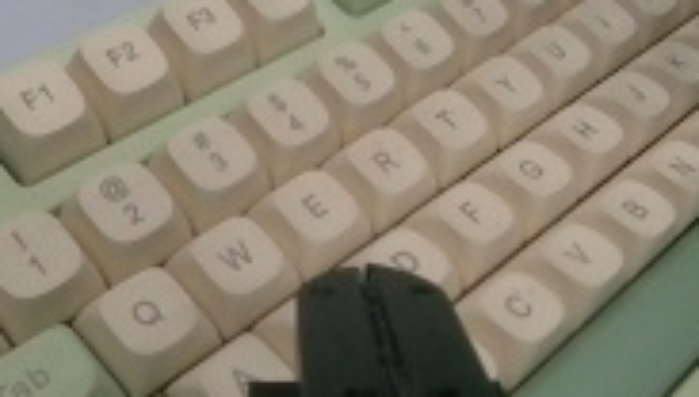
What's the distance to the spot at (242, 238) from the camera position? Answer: 14.5 cm
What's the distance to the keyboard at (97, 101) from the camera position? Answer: 15.7 cm
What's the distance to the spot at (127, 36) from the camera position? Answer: 16.2 cm
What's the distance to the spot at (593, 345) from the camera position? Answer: 14.9 cm
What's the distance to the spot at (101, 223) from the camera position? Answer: 13.7 cm
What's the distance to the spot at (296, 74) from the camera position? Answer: 17.9 cm
